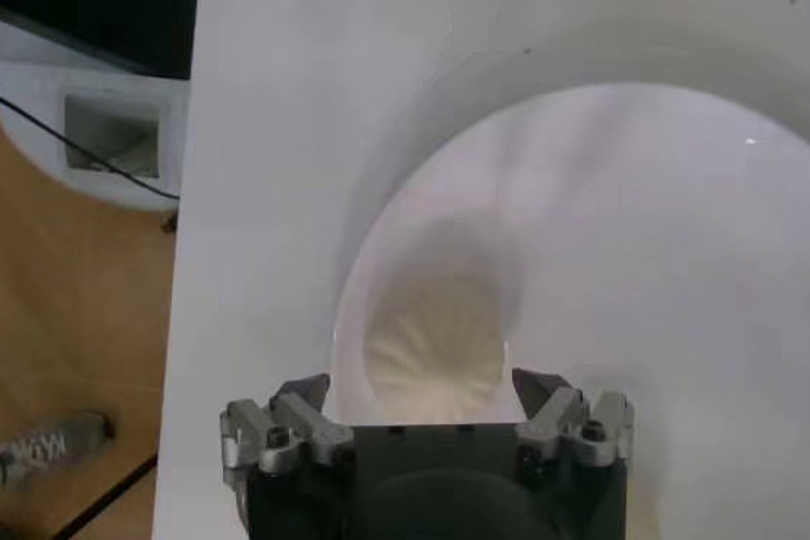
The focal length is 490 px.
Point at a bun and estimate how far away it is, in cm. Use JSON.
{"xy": [436, 345], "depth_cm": 25.4}
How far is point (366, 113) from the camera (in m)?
0.294
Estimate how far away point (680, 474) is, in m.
0.290
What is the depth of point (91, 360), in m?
1.077
